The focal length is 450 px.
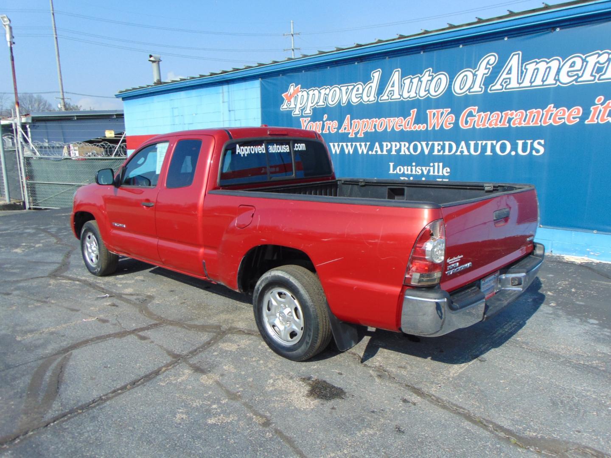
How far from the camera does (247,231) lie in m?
3.83

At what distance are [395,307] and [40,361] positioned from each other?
2.96 meters

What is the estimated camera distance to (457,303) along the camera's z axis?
9.98ft

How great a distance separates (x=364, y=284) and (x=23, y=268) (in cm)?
600

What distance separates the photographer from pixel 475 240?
3191 millimetres

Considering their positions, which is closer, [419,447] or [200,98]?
[419,447]

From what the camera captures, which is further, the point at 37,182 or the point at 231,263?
the point at 37,182

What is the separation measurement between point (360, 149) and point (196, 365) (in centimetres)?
650

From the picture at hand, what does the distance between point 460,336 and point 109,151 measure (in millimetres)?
19641

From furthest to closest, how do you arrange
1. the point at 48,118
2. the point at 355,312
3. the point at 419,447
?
1. the point at 48,118
2. the point at 355,312
3. the point at 419,447

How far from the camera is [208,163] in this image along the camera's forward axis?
169 inches

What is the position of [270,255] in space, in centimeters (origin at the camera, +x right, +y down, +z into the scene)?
(-30, 23, 391)

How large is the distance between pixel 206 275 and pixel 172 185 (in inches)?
40.4

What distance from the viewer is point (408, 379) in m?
3.44

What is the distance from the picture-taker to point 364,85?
8.86 meters

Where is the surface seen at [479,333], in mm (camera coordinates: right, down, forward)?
(1654, 996, 4270)

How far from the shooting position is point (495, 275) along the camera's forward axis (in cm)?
361

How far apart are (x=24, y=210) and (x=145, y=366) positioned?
1351 centimetres

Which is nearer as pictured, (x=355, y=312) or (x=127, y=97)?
(x=355, y=312)

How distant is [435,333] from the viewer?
115 inches

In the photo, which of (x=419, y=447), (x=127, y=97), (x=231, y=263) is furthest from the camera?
(x=127, y=97)

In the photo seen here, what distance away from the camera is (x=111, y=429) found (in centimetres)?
284

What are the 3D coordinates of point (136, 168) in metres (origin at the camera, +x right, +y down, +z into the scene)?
(-2.00, -0.71, 5.32)
